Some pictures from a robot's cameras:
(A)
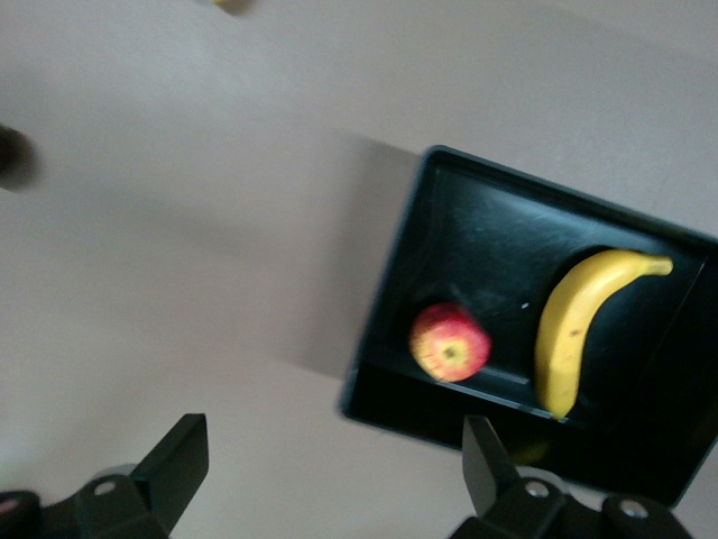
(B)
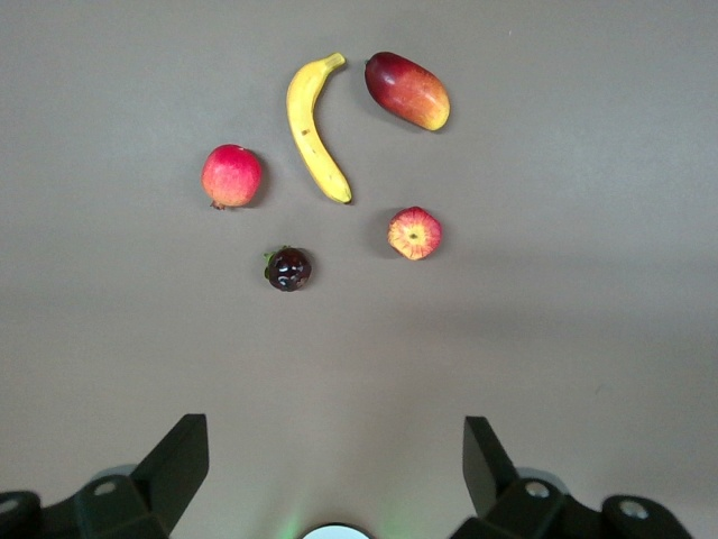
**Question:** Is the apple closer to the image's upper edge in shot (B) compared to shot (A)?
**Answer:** Yes

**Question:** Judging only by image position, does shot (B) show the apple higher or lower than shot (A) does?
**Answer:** Higher

